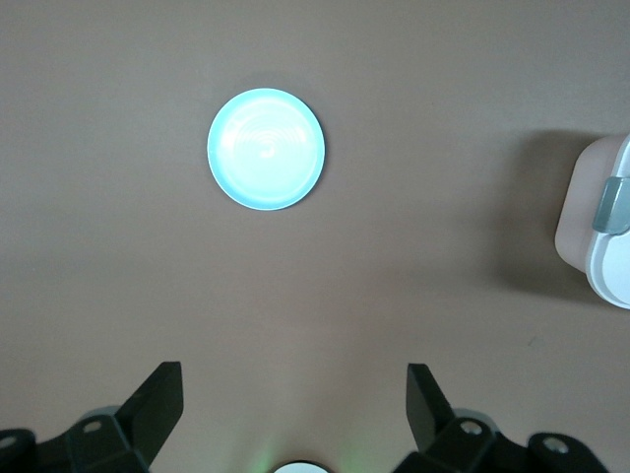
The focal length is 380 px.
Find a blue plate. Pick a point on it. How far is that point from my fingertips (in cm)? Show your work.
Where the fingertips would meet: at (294, 385), depth ~ 16.4 cm
Blue plate: at (266, 138), depth ~ 59.7 cm
Ahead = object depth - fingertip depth = 59.7 - 16.4 = 43.3 cm
Right of the fingertips ~ -7.1 cm
Down from the fingertips ~ -22.2 cm
Straight-line distance = sqrt(ahead**2 + right**2 + down**2) = sqrt(43.3**2 + (-7.1)**2 + (-22.2)**2) = 49.2 cm
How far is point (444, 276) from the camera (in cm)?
62.5
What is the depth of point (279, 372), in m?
0.68
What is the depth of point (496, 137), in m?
0.58
